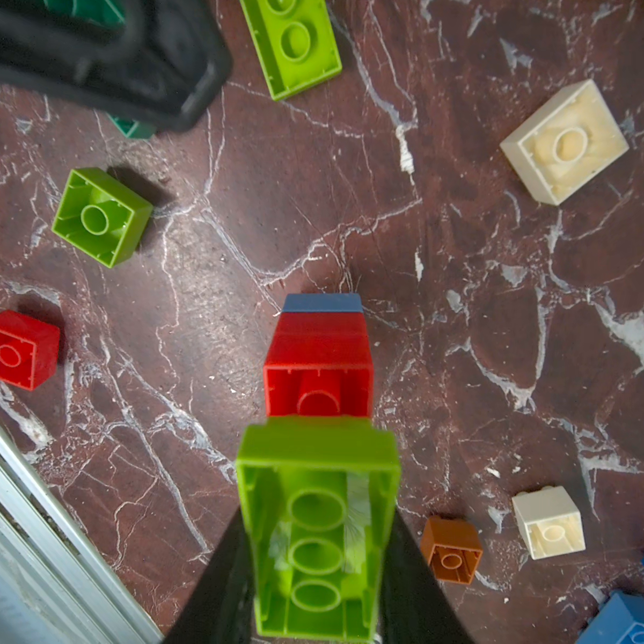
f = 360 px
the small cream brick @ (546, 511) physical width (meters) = 0.04
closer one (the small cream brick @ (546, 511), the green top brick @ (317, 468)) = green top brick
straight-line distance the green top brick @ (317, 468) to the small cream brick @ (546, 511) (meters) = 0.23
